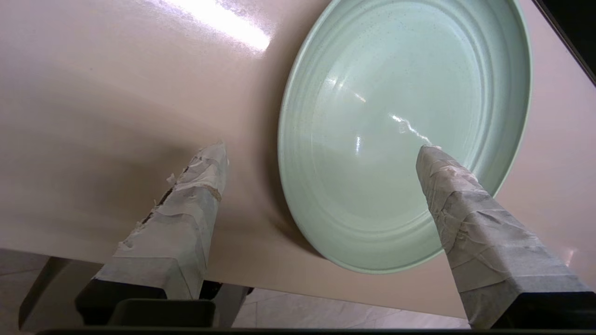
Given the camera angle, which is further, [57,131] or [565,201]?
[565,201]

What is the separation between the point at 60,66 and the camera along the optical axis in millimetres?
126

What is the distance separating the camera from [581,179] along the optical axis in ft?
1.15

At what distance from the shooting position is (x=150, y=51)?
0.14 m

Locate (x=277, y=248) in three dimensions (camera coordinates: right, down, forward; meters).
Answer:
(-0.014, 0.050, 0.198)

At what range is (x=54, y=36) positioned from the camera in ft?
0.40

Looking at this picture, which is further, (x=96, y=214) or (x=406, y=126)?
(x=406, y=126)

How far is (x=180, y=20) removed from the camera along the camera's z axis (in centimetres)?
13.8

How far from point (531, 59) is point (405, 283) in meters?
0.20

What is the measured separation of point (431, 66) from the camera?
20.7 cm

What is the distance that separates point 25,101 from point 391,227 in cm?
21.8

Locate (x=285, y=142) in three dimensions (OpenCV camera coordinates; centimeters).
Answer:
(-0.7, -1.6, 15.9)

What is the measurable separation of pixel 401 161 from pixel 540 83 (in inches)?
6.34

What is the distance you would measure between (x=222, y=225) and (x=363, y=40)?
0.14 m

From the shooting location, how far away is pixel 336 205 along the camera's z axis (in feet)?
0.65

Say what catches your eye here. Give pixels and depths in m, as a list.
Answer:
- bare counter (116, 116): 0.139 m
- plate (405, 116): 0.210 m

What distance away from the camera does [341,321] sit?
1.65 m
